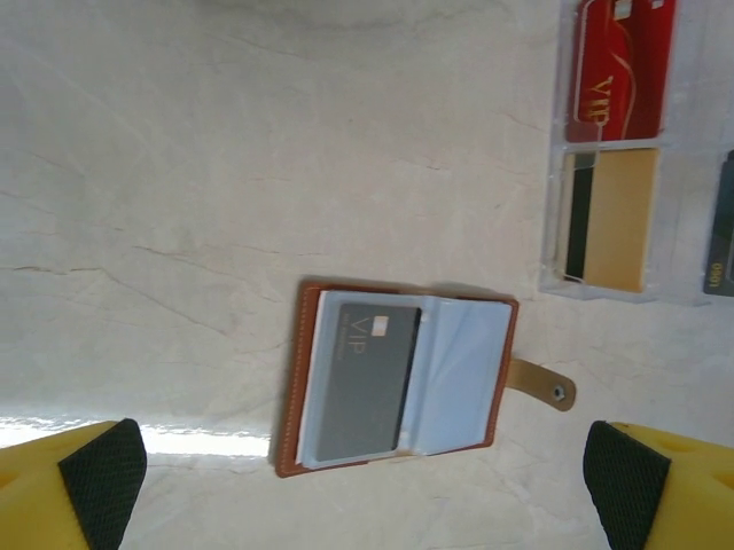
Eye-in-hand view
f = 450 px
<question>Report the depth value at the grey VIP card seen at (365, 382). In mm, please.</question>
<answer>Approx. 243 mm</answer>
<question>The tan card seen at (614, 219) and the table seen at (231, 172): which of them is farther from the lens?</question>
<answer>The tan card</answer>
<question>I'd like to know which is nearer the camera: the surface at (145, 83) or the card holder seen at (396, 384).</question>
<answer>The surface at (145, 83)</answer>
<question>The red VIP card seen at (618, 69) — depth (mm)?</question>
<answer>Approx. 271 mm</answer>
<question>Which would the camera see as farther away: the surface at (582, 385) or the surface at (388, 205)?</question>
<answer>The surface at (582, 385)</answer>
<question>Is the surface at (555, 317) less than 100 mm out from the lens? Return a boolean.</question>
<answer>False</answer>
